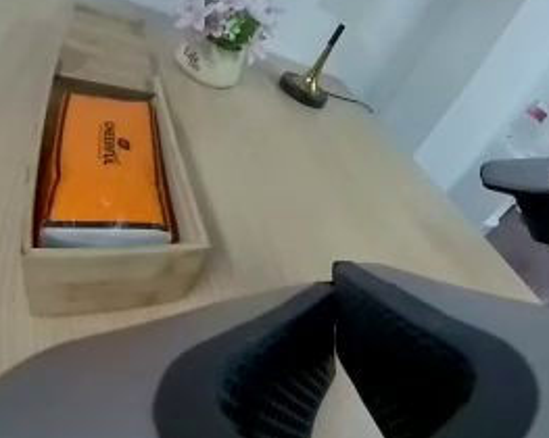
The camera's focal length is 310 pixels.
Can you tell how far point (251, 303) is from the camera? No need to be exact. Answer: 10 cm.
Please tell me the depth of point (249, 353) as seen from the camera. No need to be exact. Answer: I'd estimate 8 cm.
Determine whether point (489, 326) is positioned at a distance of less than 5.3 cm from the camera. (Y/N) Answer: N
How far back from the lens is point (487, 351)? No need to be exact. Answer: Roughly 6 cm from the viewpoint.
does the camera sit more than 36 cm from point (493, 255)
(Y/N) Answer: Y
